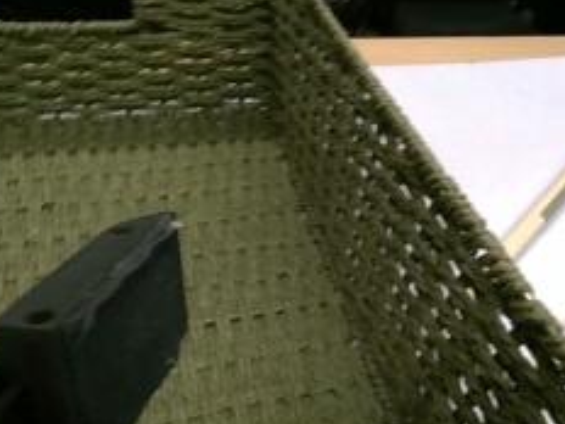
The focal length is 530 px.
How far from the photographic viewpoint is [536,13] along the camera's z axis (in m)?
1.237

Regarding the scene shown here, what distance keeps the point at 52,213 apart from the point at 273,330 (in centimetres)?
14.1

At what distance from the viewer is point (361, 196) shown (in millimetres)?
231

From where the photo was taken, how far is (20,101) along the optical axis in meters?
0.355

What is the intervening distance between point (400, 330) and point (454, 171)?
0.648 feet

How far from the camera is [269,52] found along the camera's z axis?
1.198ft

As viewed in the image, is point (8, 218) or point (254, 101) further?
point (254, 101)

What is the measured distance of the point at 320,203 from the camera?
293 mm

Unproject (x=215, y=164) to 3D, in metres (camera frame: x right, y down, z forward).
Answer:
(-0.041, -0.030, 0.347)

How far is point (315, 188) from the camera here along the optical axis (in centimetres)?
29.6

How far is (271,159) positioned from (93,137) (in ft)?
0.366

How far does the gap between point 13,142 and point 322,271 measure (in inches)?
8.11

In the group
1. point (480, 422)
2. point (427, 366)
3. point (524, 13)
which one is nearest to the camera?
point (480, 422)

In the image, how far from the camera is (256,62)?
0.368m

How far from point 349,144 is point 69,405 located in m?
0.187

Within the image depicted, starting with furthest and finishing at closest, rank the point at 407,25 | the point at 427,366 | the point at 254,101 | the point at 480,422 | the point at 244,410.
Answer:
1. the point at 407,25
2. the point at 254,101
3. the point at 244,410
4. the point at 427,366
5. the point at 480,422

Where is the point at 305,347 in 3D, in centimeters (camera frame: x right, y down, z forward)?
(1.1, 6.4, 24.7)

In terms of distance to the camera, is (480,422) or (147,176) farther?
(147,176)

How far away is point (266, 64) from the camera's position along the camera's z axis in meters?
0.371

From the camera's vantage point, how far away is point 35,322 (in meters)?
0.071

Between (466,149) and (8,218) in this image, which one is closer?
(8,218)

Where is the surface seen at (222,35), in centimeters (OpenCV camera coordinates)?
(-3.6, -11.3, 35.5)

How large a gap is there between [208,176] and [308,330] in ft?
0.420
